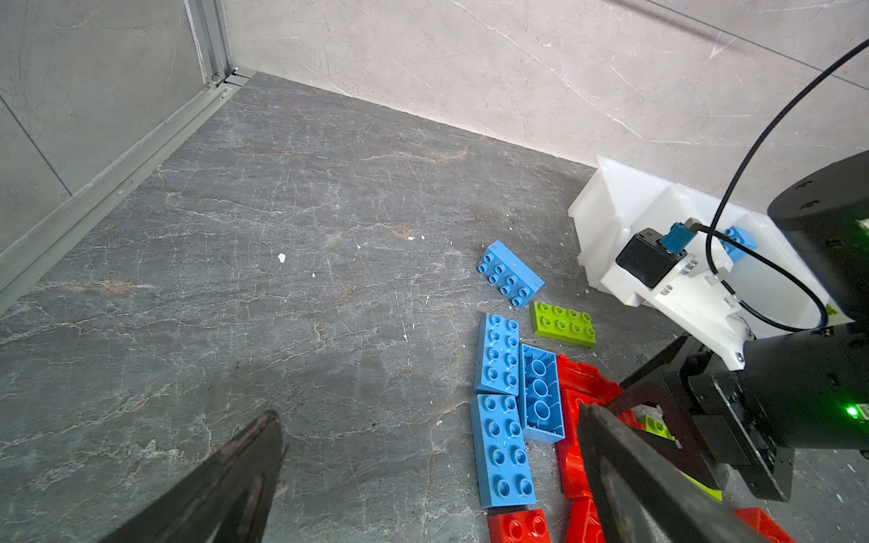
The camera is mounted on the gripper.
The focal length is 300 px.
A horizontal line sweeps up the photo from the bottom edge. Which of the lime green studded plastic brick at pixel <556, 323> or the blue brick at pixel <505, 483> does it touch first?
the blue brick

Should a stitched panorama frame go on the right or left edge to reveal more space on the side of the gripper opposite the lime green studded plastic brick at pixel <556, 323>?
left

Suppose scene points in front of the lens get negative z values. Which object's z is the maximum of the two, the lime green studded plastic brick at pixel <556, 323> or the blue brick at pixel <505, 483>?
the blue brick

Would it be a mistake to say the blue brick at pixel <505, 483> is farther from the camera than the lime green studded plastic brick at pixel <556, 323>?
yes

